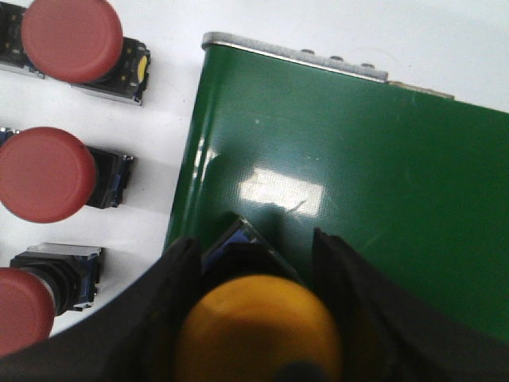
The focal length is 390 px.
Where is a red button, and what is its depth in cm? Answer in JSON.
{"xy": [48, 171], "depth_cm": 15.3}
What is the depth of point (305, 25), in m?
0.240
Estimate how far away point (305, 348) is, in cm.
9.1
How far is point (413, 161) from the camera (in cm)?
17.3
